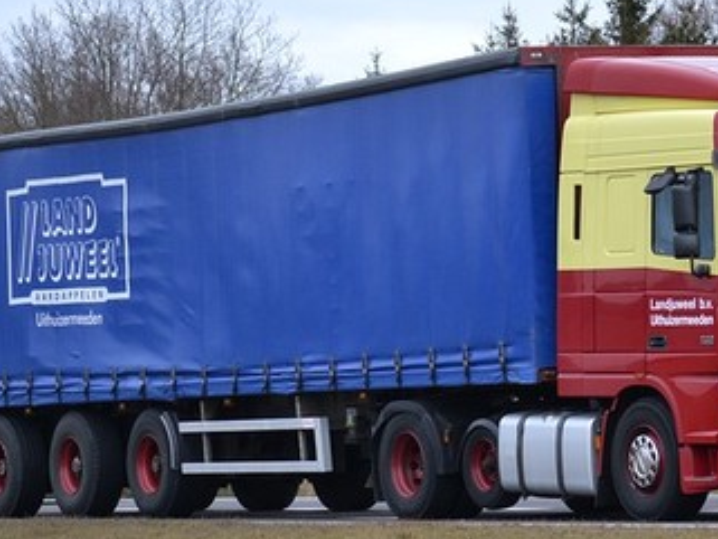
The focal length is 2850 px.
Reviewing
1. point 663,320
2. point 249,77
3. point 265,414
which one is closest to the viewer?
point 663,320

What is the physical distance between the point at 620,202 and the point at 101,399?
8699 millimetres

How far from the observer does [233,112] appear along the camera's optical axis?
29.0m

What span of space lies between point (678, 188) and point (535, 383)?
2.52 meters

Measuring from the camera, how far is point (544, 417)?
2509 centimetres

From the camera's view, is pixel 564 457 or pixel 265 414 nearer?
pixel 564 457

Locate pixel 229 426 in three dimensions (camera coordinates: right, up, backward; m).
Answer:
(-1.32, -1.59, -29.08)

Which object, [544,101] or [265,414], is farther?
[265,414]

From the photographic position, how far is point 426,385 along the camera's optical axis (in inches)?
1031

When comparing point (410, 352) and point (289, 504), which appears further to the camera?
point (289, 504)

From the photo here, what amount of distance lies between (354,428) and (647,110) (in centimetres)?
522

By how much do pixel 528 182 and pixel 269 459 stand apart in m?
5.74

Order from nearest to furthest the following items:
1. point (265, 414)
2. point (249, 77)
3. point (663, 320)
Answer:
1. point (663, 320)
2. point (265, 414)
3. point (249, 77)

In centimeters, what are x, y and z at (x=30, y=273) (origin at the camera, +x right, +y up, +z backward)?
(-368, -5, -3217)

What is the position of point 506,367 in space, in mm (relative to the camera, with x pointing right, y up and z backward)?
(1297, -866, -25067)

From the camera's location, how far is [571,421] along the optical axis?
973 inches

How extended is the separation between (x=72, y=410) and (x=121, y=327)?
159 centimetres

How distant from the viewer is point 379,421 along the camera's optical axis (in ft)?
88.6

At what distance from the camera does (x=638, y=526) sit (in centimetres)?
2271

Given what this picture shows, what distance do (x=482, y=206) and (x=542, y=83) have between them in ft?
4.21

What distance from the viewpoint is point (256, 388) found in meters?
28.7

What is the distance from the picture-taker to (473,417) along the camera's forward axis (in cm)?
2637

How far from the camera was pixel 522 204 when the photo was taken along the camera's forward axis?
81.5ft
